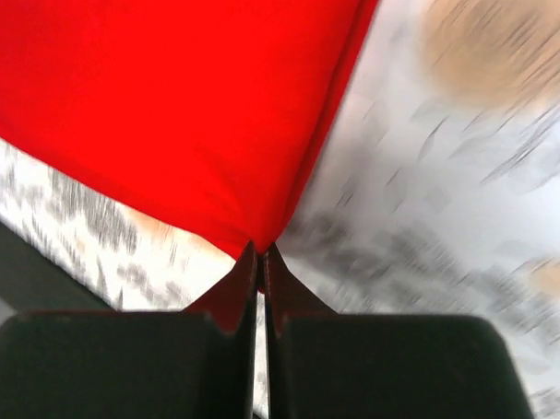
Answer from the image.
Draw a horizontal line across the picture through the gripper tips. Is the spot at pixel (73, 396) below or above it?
below
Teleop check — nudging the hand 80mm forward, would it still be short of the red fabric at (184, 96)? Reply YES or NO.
NO
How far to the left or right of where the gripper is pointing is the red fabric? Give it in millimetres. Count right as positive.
-31
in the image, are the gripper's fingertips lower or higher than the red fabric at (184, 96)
lower
